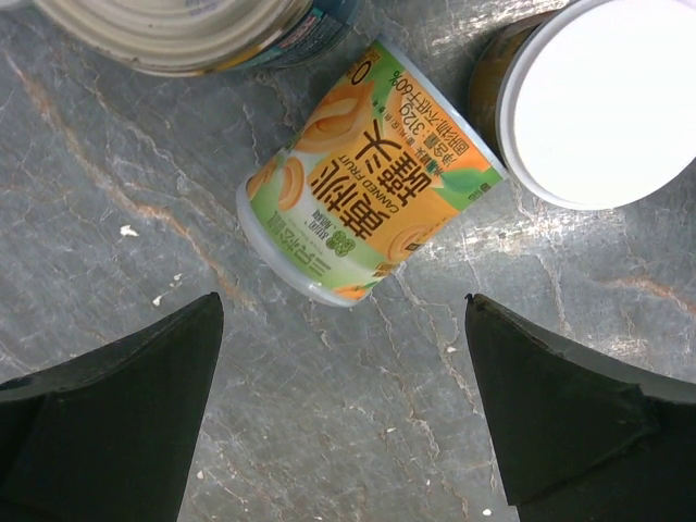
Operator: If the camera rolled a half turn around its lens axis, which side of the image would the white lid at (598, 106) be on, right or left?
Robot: left
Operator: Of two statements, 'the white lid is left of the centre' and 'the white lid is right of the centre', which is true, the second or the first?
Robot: the second
